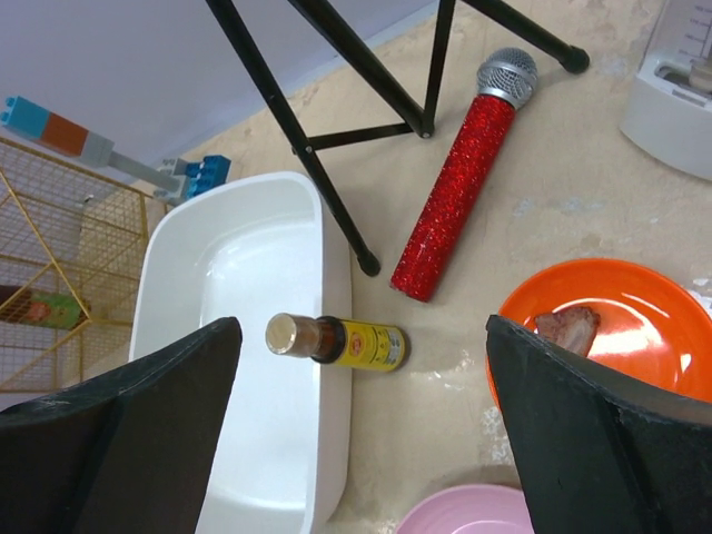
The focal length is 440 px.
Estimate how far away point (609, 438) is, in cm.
7.4
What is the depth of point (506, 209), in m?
0.381
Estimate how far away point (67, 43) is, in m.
0.526
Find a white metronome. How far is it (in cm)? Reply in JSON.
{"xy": [669, 111], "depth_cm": 27.7}
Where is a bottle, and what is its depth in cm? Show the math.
Position in the image: (327, 339)
Edge pixels: (334, 362), (340, 319)
Apparent size = sqrt((340 - 334)^2 + (362 - 319)^2) = 43 px
True size ≈ 3.1 cm
Distance from the camera = focal length * true size / apparent size = 440 * 3.1 / 43 = 31.7 cm
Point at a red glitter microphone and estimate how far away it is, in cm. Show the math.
Position in the image: (507, 72)
Edge pixels: (401, 291), (520, 51)
Apparent size = sqrt((520 - 401)^2 + (291 - 51)^2) = 268 px
True size ≈ 22.2 cm
Distance from the camera = focal length * true size / apparent size = 440 * 22.2 / 268 = 36.4 cm
